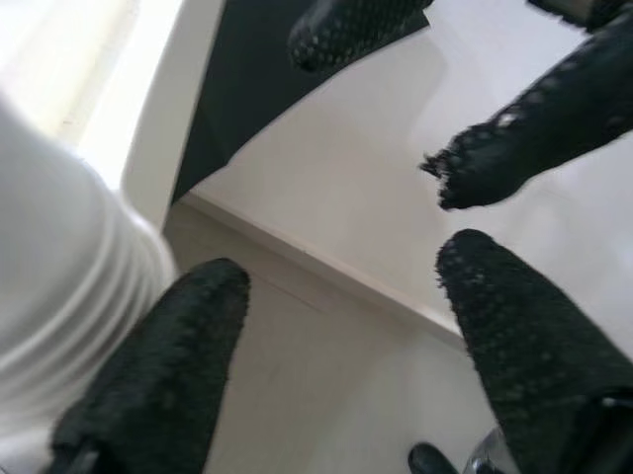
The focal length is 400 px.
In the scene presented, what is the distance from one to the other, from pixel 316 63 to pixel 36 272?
0.335 feet

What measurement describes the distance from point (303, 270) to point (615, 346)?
863mm

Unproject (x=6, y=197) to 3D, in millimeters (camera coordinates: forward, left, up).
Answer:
(61, 48, 6)

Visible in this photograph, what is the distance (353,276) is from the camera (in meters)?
0.84

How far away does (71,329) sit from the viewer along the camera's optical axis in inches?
2.72

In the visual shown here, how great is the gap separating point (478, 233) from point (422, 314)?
741 mm

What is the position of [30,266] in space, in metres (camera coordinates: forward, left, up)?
(0.065, 0.047, -0.005)

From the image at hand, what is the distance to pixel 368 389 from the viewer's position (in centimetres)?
84.1

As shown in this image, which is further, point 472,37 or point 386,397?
point 386,397

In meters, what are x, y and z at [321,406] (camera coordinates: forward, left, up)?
(0.823, -0.004, -0.349)

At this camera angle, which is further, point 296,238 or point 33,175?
point 296,238

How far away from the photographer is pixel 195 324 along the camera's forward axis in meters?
0.07

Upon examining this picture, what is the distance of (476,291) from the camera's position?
8.4 cm

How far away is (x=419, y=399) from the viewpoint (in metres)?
0.84

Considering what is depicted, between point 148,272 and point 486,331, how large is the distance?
6.8 cm

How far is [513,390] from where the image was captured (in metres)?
0.07

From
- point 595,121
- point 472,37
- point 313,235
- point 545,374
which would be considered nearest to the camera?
point 545,374

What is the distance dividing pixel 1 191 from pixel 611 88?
127 mm

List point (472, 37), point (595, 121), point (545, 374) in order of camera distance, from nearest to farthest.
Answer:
point (545, 374), point (595, 121), point (472, 37)

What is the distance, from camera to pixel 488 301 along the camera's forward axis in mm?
80

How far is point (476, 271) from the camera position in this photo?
0.09 m

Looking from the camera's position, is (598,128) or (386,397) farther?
(386,397)

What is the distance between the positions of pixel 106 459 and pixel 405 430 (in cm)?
85.8
